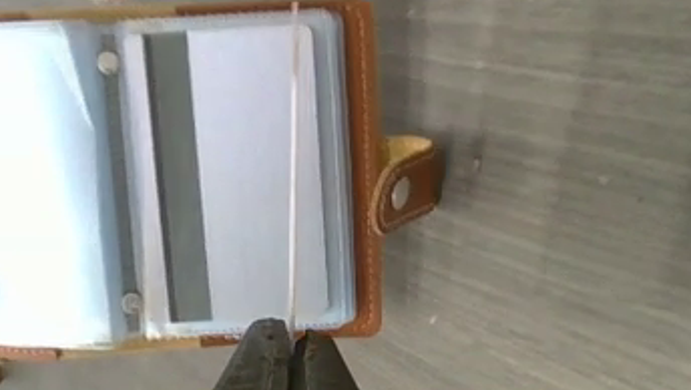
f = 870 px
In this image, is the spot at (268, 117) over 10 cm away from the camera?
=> yes
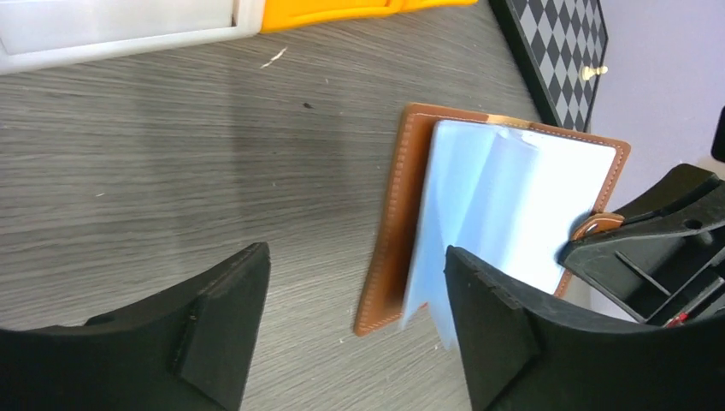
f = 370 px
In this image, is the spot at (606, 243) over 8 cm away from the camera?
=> yes
